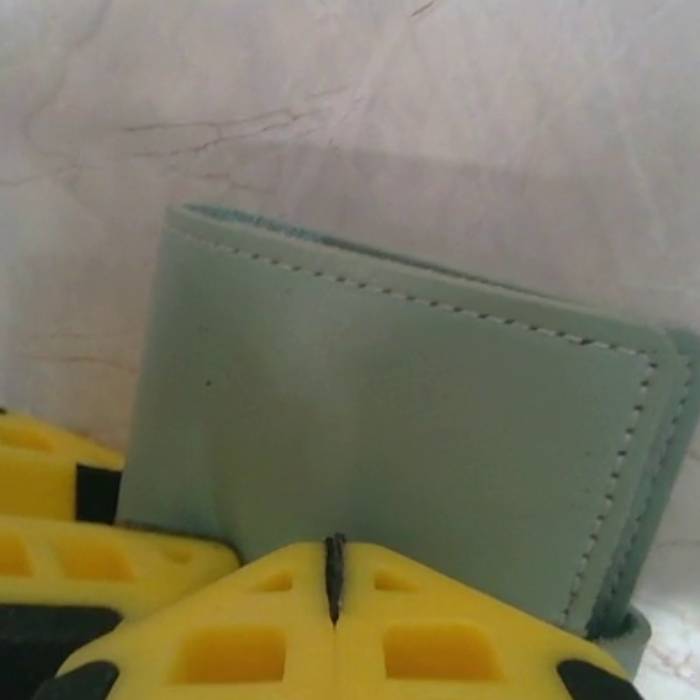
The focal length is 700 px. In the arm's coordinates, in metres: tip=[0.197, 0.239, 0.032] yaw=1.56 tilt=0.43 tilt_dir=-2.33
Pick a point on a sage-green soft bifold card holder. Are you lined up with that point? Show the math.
Sage-green soft bifold card holder: pixel (492, 430)
Spot straight below the gripper: (381, 507)
Offset right in the picture ≈ 0.020 m
Offset up in the picture ≈ 0.022 m
Picture right, in the arm's axes = (cos(yaw), sin(yaw)) = (cos(1.56), sin(1.56)) = (0.011, 1.000)
Picture up, in the arm's axes = (-sin(yaw), cos(yaw)) = (-1.000, 0.011)
Move = offset right × picture right + offset up × picture up = 0.020 × (0.011, 1.000) + 0.022 × (-1.000, 0.011) = (-0.022, 0.020) m
New position = tip + move = (0.197, 0.239) + (-0.022, 0.020) = (0.175, 0.259) m
Length of the move = √((-0.022)² + 0.020²) = 0.030 m
Lined up (within 0.02 m)? 0.030 ≥ 0.02, so no
